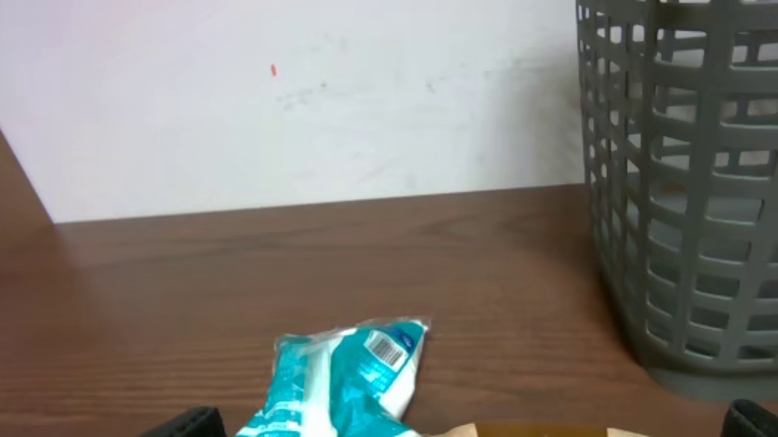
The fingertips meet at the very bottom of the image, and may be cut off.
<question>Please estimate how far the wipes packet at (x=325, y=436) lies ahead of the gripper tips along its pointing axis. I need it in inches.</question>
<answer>That'd be 4.8 inches.</answer>
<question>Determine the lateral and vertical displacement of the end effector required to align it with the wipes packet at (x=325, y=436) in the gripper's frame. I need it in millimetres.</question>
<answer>Go 68 millimetres left and 124 millimetres down.</answer>
